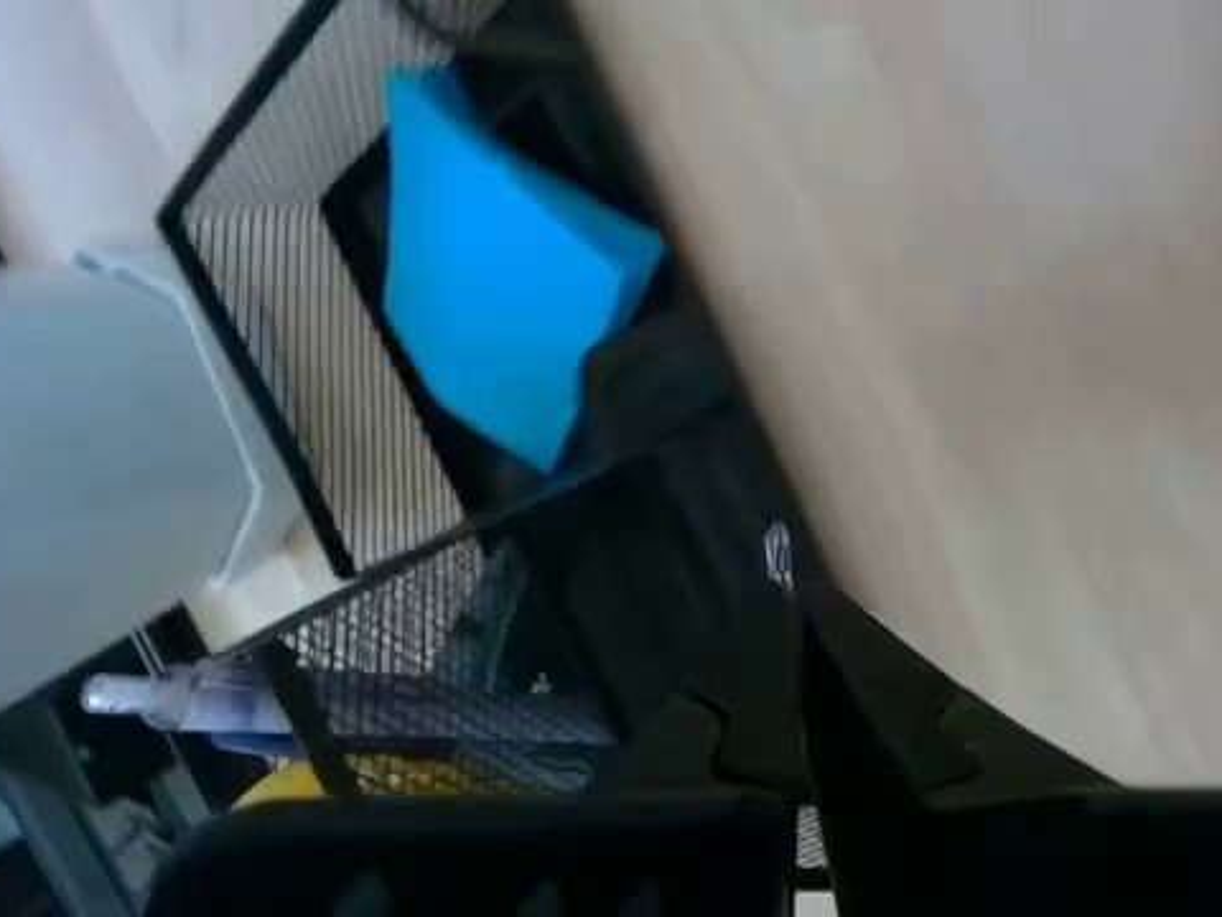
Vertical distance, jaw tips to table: 3.0 inches
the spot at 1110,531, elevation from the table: 0.0 inches
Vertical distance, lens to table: 6.5 inches
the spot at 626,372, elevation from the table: 1.4 inches
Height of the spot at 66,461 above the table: 2.9 inches
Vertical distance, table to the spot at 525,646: 1.6 inches
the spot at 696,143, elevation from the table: 0.0 inches
